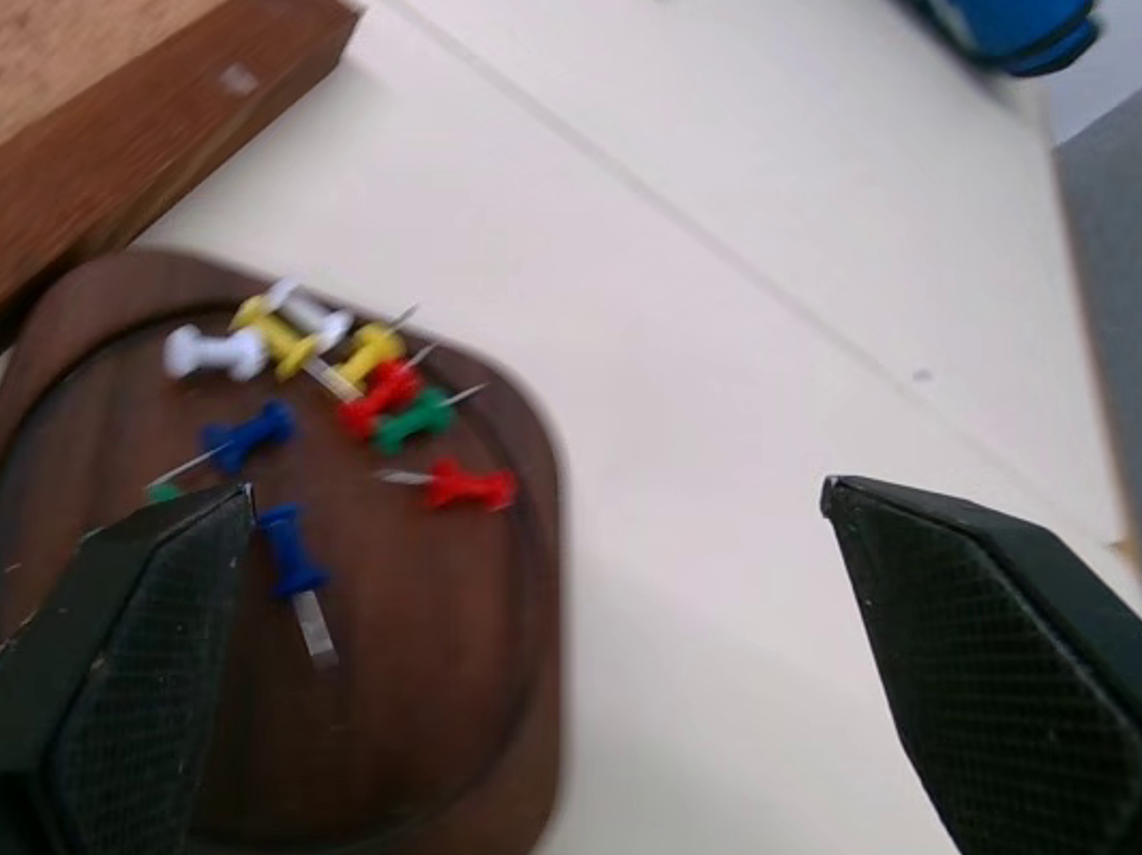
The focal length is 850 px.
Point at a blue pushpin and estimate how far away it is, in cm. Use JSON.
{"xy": [303, 577], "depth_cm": 13.8}
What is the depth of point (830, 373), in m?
0.254
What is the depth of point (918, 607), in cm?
8.3
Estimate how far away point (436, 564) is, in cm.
15.2
